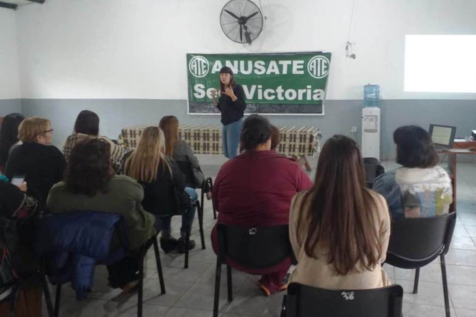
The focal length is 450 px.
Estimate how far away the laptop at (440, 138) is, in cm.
417.2
